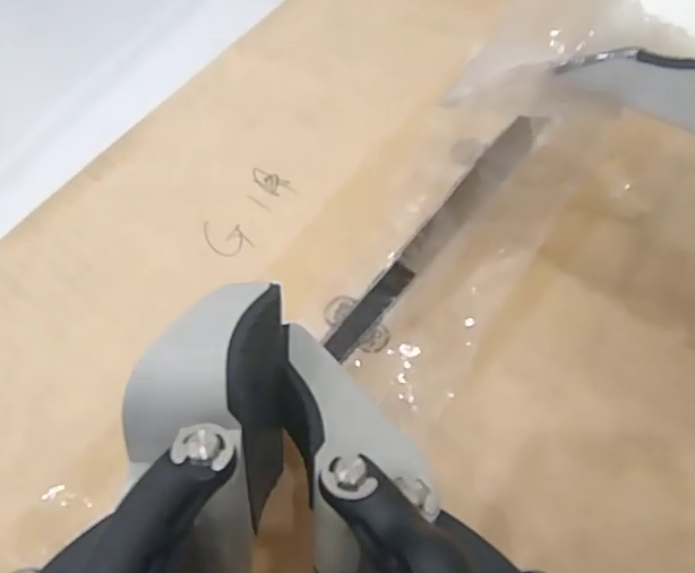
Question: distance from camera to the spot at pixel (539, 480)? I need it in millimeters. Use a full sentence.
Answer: Seen from the camera, the spot at pixel (539, 480) lies at a depth of 125 millimeters.

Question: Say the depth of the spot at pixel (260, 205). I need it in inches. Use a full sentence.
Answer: The spot at pixel (260, 205) appears at a camera distance of 6.5 inches.

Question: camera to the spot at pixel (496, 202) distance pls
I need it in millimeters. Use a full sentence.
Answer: The spot at pixel (496, 202) is at a depth of 160 millimeters.

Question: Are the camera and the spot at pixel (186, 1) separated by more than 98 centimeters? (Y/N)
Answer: Y

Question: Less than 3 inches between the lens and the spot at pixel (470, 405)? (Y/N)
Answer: N

